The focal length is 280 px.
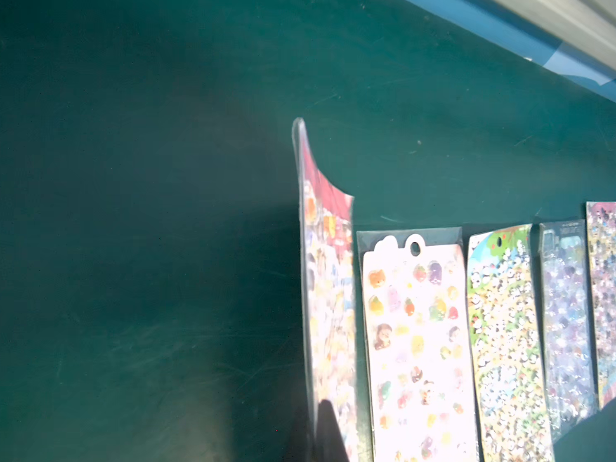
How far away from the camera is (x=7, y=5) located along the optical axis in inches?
4.33

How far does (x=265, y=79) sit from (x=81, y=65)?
0.08 m

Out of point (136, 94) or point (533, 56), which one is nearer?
point (136, 94)

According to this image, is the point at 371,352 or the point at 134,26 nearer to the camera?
the point at 134,26

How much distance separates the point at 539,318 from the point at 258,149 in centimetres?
28.6

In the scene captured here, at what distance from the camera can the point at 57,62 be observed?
115mm

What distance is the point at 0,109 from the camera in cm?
10.7

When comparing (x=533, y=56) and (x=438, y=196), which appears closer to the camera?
(x=438, y=196)

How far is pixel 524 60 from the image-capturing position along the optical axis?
25.7 centimetres

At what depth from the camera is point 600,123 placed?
0.32 metres

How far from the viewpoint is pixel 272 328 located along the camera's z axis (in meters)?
0.14

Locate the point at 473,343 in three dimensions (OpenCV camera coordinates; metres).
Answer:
(0.128, 0.082, 0.209)

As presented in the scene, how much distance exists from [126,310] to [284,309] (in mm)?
72

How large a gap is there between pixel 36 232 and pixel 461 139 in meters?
0.25

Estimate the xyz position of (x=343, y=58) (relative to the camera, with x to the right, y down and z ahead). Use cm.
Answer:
(2.2, -9.7, 17.2)

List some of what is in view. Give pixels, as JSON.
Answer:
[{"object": "red-and-blue sheet", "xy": [329, 283]}]

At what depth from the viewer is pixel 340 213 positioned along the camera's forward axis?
0.513ft

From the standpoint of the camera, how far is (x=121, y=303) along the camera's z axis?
0.386ft
